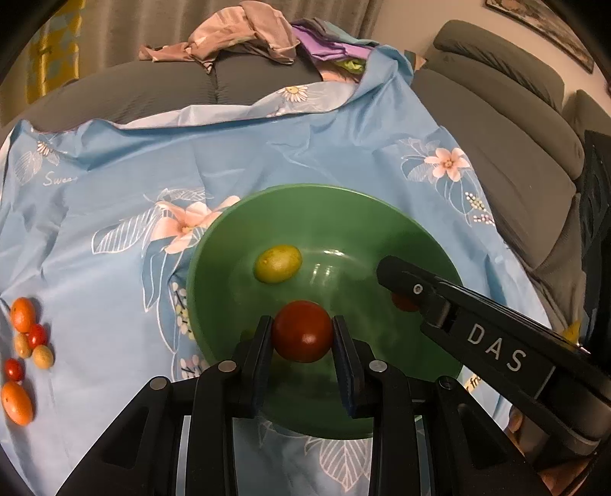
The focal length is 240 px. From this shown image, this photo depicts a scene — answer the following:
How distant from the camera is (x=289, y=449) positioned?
0.432ft

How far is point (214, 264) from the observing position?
6.41 inches

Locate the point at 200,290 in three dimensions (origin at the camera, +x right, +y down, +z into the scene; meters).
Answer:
(-0.063, 0.018, 0.134)

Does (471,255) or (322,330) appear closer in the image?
(322,330)

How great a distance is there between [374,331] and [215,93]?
21.06 inches

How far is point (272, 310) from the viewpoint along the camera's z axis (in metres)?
0.20

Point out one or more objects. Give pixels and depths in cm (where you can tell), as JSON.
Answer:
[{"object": "grey sofa", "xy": [496, 126]}, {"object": "green bowl", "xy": [214, 244], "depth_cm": 15.9}, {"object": "red tomato", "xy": [301, 337], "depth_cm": 9.9}, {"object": "cloth", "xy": [114, 183], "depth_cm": 27.5}]

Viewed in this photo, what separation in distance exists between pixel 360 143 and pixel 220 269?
19.04 inches

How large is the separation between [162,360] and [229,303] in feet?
0.26

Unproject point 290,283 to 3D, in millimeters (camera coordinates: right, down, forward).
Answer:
(-13, 21, 225)

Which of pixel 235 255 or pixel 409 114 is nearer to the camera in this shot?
pixel 235 255

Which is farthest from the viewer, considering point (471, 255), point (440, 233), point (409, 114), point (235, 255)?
point (409, 114)

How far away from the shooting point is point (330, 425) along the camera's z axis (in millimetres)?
98

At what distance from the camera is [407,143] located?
490mm

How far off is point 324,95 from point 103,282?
20.99 inches

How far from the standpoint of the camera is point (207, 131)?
406mm

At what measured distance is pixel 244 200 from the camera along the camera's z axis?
7.06 inches

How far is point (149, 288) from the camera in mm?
189
